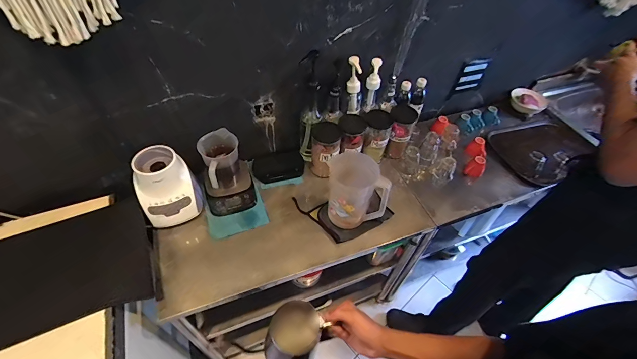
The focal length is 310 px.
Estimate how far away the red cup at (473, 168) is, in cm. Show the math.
Endpoints: (464, 168), (485, 168)
True size ≈ 8.0 cm
Apparent size = 485 − 464 = 21 px
Distance = focal length × true size ÷ apparent size = 310 × 8.0 ÷ 21 = 118.1 cm
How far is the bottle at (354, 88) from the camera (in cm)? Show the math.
Endpoints: (355, 55), (352, 114)
True size ≈ 18.9 cm
Apparent size = √((355 − 352)² + (114 − 55)²) = 59 px
Distance = focal length × true size ÷ apparent size = 310 × 18.9 ÷ 59 = 99.3 cm
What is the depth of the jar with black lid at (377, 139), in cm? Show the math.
Endpoints: (378, 109), (376, 162)
True size ≈ 18.8 cm
Apparent size = √((378 − 376)² + (162 − 109)²) = 53 px
Distance = focal length × true size ÷ apparent size = 310 × 18.8 ÷ 53 = 110.0 cm
